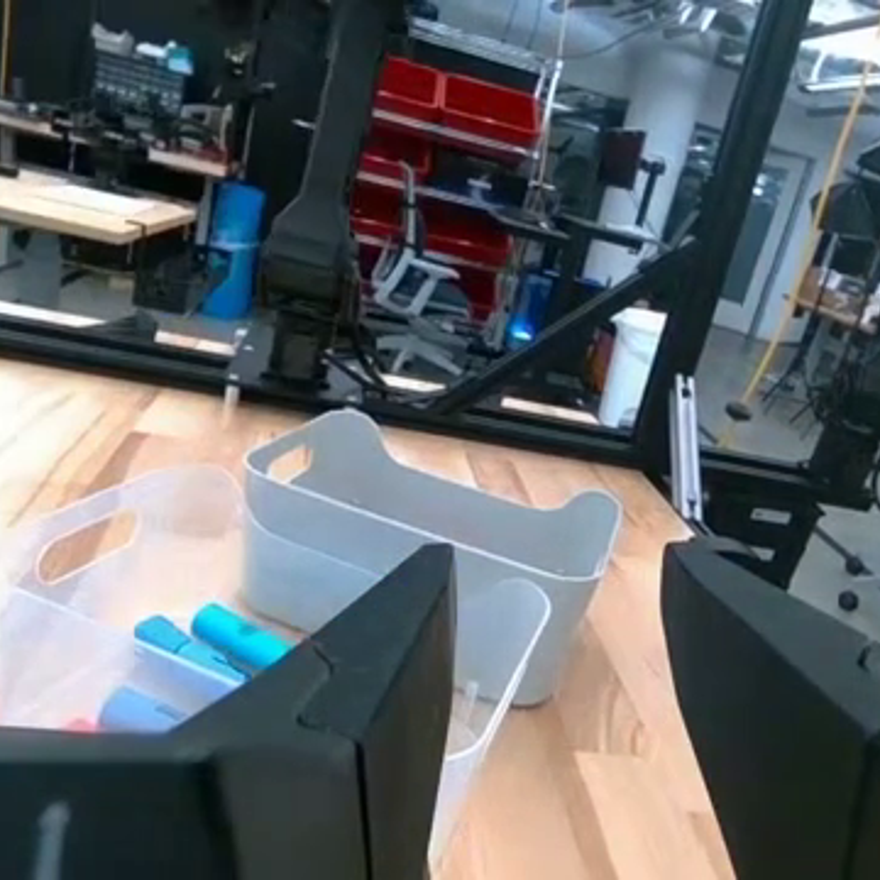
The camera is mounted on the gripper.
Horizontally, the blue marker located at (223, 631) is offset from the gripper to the left.
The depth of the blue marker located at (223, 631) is 0.333 meters.
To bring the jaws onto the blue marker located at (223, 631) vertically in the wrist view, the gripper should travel 0.131 meters down.
